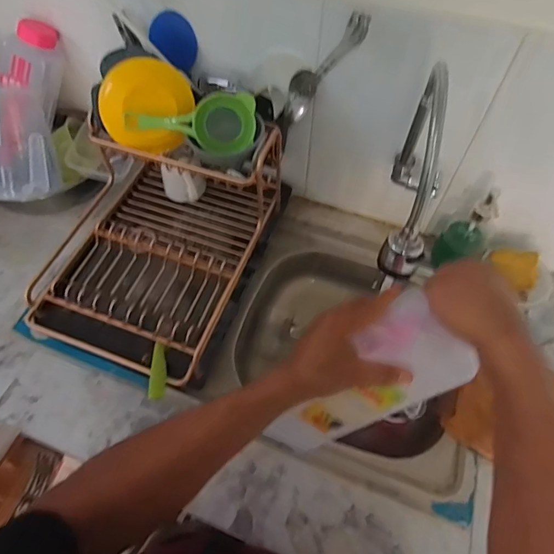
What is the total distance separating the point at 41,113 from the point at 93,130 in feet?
0.778

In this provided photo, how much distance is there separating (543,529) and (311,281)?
548mm

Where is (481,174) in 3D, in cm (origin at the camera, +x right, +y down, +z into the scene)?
(33.5, -17.0, 66.7)

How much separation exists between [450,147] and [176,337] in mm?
502

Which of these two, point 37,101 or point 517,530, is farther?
point 37,101

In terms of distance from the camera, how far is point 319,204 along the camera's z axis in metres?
0.858

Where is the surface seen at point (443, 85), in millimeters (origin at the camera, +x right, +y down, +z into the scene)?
(174, -201, 419)

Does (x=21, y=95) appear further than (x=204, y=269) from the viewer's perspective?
Yes

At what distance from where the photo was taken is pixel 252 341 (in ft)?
2.569

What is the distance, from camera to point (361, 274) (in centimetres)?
78.9

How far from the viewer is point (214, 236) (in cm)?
78.6

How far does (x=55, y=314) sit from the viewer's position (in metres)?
0.688

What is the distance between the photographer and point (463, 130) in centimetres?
59.6

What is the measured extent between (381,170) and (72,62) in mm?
618

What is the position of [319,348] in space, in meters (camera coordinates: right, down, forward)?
(0.041, 0.067, 0.410)

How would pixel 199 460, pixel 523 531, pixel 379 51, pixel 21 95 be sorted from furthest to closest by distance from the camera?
pixel 21 95, pixel 379 51, pixel 199 460, pixel 523 531

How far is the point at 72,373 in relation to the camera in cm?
66.2

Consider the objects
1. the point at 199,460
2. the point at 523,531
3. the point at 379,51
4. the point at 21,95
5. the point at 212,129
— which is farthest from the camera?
the point at 21,95

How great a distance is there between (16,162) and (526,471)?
868 millimetres

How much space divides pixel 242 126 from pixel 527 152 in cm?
43.5

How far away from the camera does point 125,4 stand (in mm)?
597

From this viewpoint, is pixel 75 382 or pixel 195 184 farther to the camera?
pixel 195 184

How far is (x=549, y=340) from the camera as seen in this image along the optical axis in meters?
0.712
